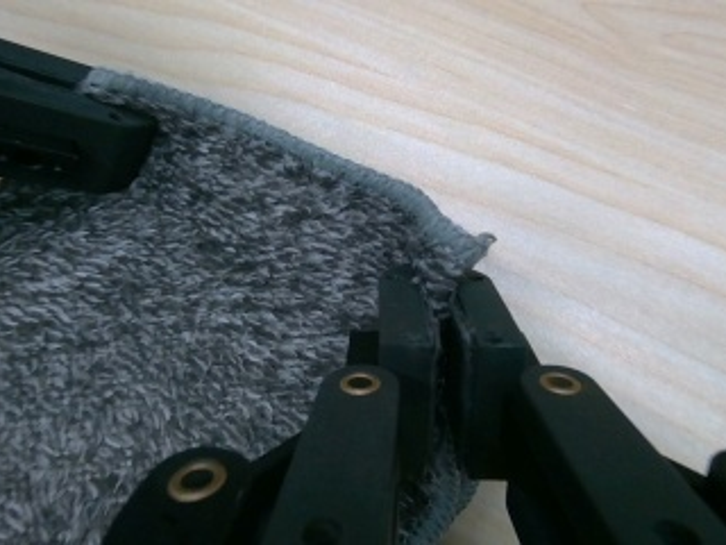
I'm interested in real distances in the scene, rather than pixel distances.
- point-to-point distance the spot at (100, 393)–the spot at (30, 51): 68 mm
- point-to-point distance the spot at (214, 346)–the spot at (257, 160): 41 mm
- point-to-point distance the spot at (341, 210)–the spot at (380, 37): 85 mm
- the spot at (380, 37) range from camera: 157 mm
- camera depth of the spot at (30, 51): 99 mm
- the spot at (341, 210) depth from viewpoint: 100 mm
